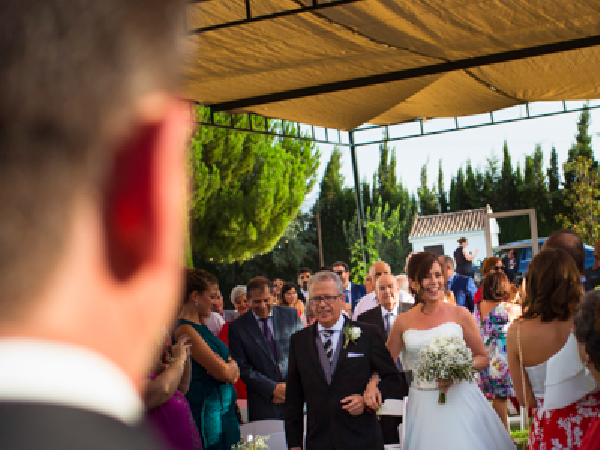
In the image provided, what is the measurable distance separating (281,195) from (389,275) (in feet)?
92.3

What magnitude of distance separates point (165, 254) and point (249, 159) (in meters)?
37.2

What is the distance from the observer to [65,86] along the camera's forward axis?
0.56m

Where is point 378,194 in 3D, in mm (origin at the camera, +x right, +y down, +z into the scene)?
(4991, -1917, 56842)

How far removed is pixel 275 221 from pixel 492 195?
72.8 ft

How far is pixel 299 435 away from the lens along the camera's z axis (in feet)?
22.0

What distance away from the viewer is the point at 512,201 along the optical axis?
5409cm

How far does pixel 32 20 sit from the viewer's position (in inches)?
21.8

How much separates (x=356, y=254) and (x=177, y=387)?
17.1 meters

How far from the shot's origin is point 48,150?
56cm

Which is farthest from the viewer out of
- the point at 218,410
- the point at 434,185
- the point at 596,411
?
the point at 434,185

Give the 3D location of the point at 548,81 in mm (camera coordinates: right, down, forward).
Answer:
(3883, -2248, 13935)

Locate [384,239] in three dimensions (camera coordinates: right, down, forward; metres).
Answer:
(4.57, 0.77, 48.40)

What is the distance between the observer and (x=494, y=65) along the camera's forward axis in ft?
42.8

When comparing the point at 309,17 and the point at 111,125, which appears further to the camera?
the point at 309,17

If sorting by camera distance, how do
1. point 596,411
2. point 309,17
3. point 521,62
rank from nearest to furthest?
point 596,411 < point 309,17 < point 521,62

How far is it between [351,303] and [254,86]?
23.4ft

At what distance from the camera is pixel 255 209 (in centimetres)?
3733

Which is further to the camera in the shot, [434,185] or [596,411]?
[434,185]

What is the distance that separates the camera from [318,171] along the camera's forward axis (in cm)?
4137

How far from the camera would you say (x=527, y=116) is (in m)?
19.6

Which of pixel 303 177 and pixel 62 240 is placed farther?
pixel 303 177

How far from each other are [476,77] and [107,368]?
537 inches
